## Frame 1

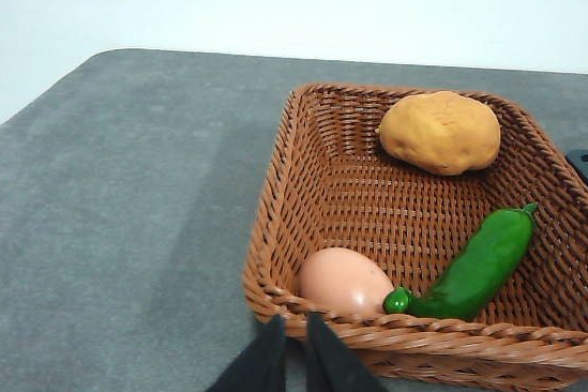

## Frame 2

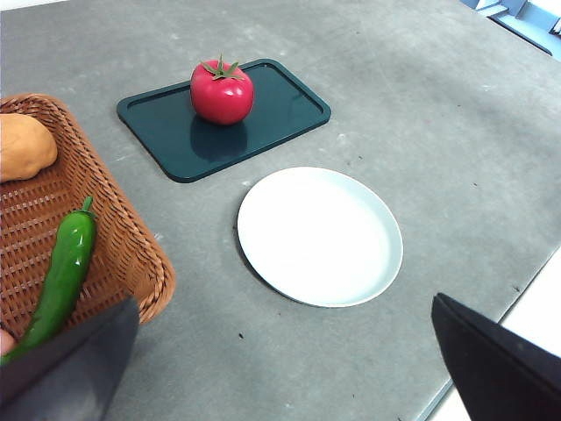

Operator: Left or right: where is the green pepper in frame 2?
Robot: left
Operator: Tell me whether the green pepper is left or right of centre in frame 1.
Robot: right
